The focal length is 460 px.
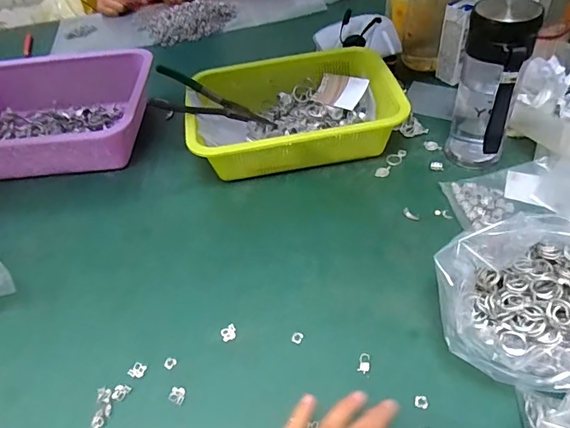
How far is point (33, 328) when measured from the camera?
0.45 metres

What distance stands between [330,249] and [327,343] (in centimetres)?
10.5

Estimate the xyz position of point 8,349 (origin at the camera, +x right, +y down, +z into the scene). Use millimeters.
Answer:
(-262, 129, 435)

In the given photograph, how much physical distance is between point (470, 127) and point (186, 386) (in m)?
0.48

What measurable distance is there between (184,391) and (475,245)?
28.8cm

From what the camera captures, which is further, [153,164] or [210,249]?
[153,164]

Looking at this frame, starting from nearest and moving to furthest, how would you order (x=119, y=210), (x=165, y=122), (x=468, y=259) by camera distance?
(x=468, y=259), (x=119, y=210), (x=165, y=122)

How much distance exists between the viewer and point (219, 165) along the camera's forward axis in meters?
0.56

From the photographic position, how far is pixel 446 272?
13.76 inches

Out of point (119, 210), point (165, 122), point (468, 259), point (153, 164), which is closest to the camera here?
point (468, 259)

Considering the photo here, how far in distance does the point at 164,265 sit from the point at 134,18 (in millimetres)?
668

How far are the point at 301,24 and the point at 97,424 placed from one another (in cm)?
79.0

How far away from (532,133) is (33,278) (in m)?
0.61

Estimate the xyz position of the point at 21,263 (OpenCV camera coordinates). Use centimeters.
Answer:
(-29.4, 5.5, 51.0)

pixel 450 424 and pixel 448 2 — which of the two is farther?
pixel 448 2

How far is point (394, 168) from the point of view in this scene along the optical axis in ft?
1.87

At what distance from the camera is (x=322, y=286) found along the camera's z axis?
452mm

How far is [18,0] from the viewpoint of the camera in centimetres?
169.6

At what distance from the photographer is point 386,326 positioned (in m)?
0.42

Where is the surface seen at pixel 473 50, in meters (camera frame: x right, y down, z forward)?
(0.196, -0.171, 0.478)

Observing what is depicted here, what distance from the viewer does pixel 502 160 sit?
1.856 feet

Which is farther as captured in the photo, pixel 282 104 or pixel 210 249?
pixel 282 104

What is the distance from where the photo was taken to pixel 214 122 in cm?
60.0
